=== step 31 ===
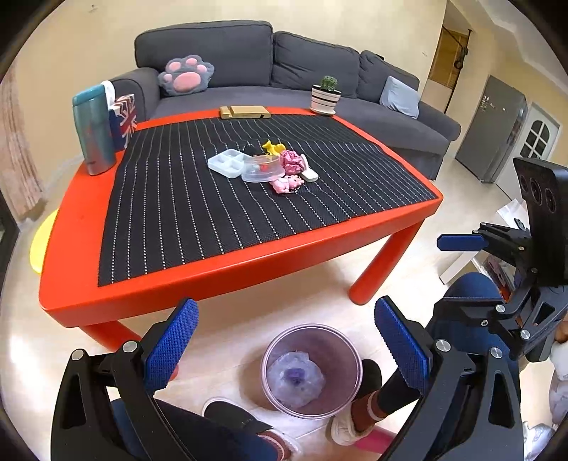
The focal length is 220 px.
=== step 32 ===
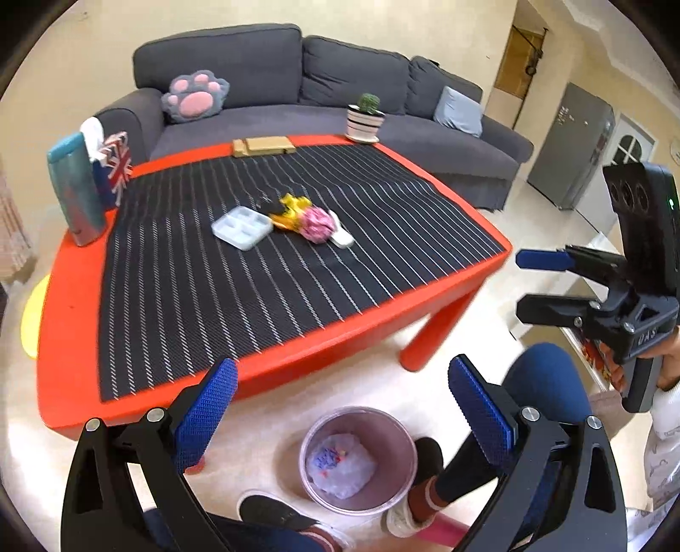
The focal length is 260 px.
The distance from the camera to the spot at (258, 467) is 19 in.
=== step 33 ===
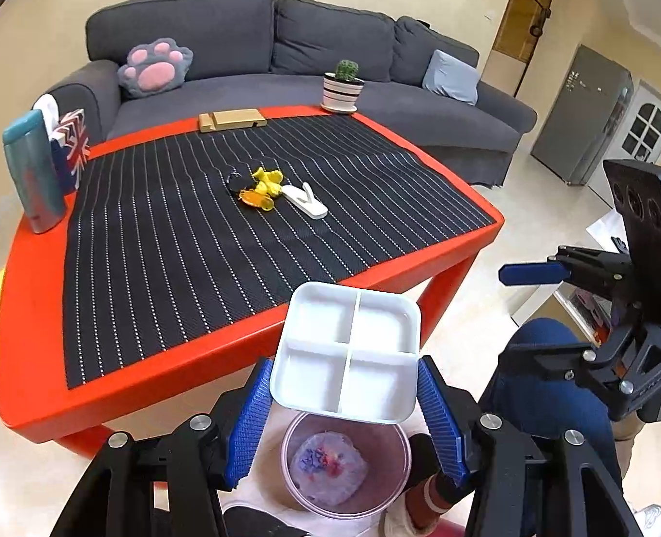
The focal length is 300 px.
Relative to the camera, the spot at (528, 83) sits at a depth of 94 in.
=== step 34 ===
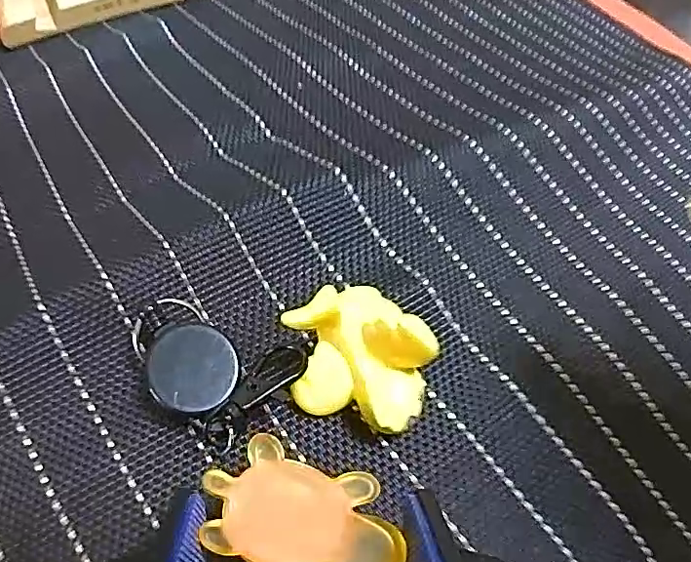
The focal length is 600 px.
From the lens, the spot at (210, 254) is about 7 in away.
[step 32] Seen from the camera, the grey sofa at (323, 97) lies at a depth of 41 in.
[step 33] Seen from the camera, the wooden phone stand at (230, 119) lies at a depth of 19 in.
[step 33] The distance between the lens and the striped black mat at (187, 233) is 11 in.
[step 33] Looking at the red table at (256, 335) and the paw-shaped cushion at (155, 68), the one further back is the paw-shaped cushion.
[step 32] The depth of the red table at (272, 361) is 8 in.
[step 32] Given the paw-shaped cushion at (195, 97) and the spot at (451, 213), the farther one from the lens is the paw-shaped cushion at (195, 97).
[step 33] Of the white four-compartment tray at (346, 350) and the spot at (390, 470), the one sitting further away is the spot at (390, 470).
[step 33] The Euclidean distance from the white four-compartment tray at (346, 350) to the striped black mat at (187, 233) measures 10 in.
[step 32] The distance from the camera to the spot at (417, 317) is 12 in.
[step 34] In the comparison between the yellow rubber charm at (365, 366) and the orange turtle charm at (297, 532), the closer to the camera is the orange turtle charm.
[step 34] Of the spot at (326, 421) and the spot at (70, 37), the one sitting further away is the spot at (70, 37).
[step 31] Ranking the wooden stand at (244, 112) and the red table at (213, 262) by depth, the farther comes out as the wooden stand.
